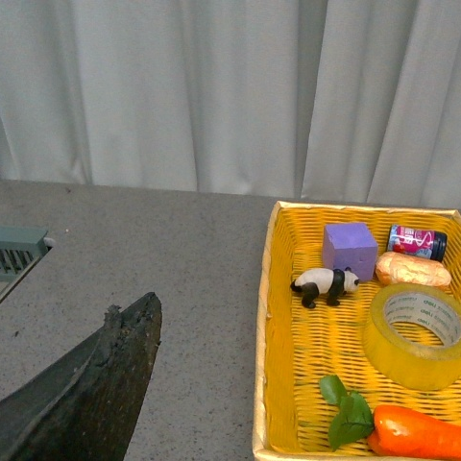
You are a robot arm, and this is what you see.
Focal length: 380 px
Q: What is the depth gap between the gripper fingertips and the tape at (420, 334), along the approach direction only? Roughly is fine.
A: roughly 0.26 m
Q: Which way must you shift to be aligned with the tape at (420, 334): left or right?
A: right
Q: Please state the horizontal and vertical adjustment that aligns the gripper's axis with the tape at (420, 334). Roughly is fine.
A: right by 0.16 m / down by 0.27 m
